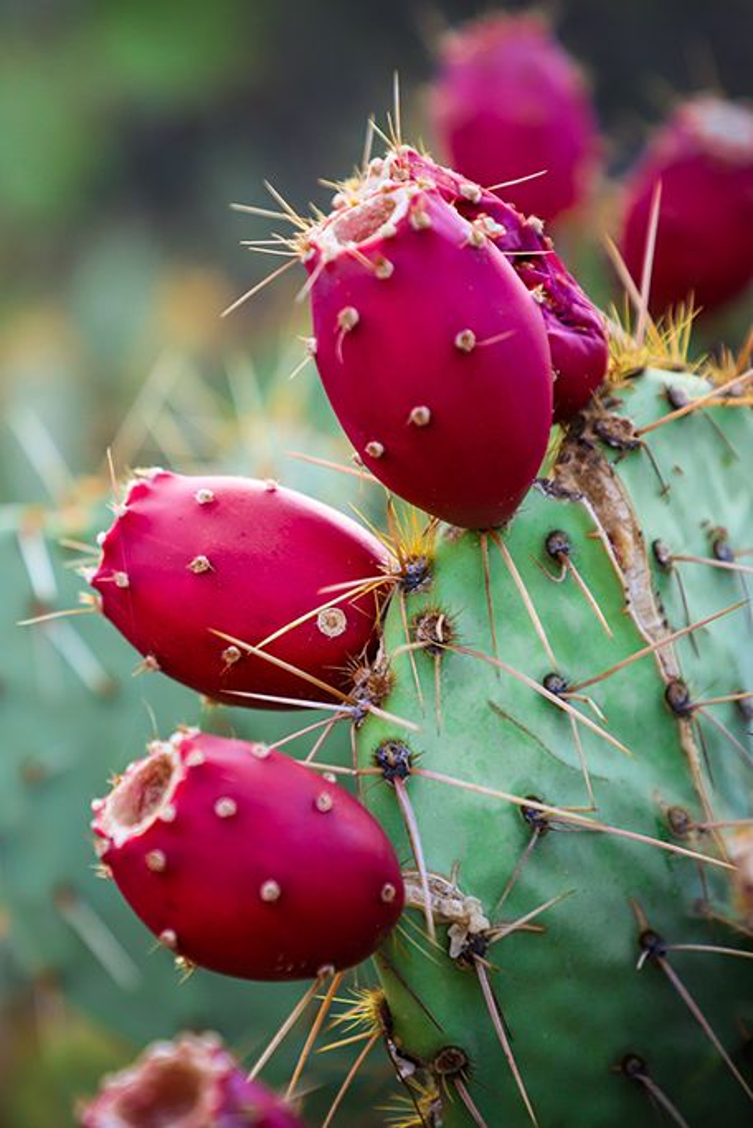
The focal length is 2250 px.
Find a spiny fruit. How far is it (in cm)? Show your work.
Location: (430, 354)
Edge pixels: (364, 192), (499, 522)
Size in pixels = sqrt((499 - 364)**2 + (522 - 192)**2) = 357 px
Physical size ~ 6.2 cm
Distance from the camera = focal length * physical size / size in pixels = 2250 * 6.2 / 357 = 39.1 cm
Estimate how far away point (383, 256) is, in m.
0.383
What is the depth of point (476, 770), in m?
0.427
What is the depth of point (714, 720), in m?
0.454
